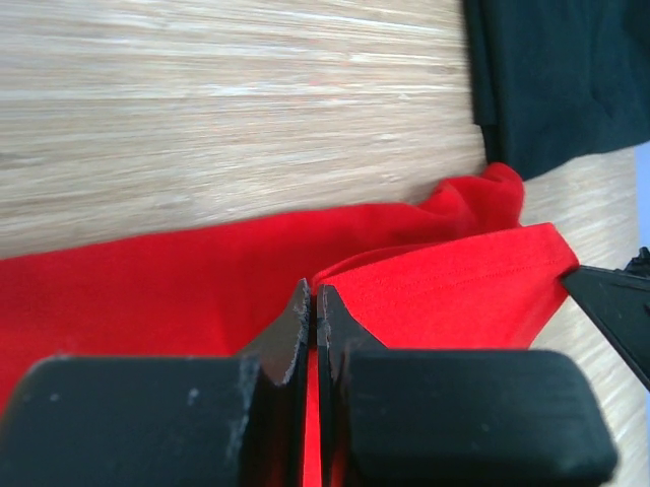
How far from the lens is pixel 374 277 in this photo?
17.4 centimetres

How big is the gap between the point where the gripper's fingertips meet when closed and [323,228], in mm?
54

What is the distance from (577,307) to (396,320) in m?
0.267

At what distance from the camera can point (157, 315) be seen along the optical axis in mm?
158

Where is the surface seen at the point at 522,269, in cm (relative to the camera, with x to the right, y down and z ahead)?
(9.9, 1.2, 20.0)

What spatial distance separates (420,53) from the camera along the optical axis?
24.0 centimetres

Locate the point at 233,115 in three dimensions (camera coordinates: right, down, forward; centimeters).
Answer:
(-4.1, -5.8, 17.7)

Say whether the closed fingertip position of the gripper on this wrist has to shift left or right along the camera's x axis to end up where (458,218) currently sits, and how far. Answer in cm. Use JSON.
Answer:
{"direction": "right", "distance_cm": 8.0}

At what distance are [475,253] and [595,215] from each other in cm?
25.7

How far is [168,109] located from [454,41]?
0.191 m

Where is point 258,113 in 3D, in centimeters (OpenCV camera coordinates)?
(-3.1, -6.1, 18.4)

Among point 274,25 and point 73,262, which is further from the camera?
point 274,25

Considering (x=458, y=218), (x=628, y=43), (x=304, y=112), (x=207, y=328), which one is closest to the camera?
(x=207, y=328)

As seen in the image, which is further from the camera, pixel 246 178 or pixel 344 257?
pixel 344 257

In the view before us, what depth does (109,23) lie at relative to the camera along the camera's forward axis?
0.490 ft

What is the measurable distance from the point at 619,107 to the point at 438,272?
0.274 meters

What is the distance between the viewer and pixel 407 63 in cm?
23.4

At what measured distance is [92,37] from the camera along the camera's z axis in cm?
14.7

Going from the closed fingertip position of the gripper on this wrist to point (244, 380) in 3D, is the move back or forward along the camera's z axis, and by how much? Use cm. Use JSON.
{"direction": "back", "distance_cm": 11.4}

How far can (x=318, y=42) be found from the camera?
0.656 ft

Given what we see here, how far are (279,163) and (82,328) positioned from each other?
0.350ft

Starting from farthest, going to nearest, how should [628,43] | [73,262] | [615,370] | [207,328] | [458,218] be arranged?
[615,370], [628,43], [458,218], [207,328], [73,262]

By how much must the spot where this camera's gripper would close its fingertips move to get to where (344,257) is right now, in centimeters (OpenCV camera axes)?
(1.3, -1.2, 5.5)

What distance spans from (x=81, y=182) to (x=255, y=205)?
0.228 feet

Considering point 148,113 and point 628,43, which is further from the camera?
point 628,43

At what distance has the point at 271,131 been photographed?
0.188 metres

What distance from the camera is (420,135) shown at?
0.792ft
